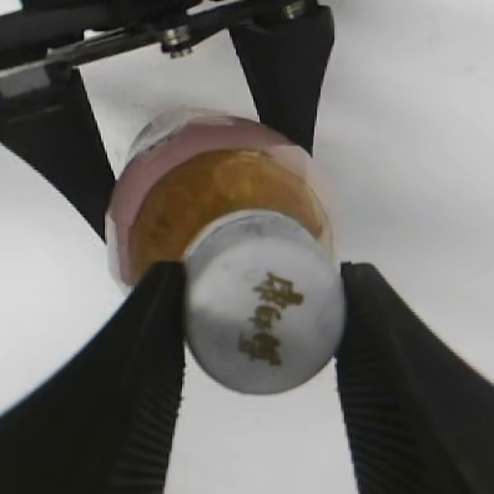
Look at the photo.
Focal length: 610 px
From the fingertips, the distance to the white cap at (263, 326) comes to 0.009 meters.
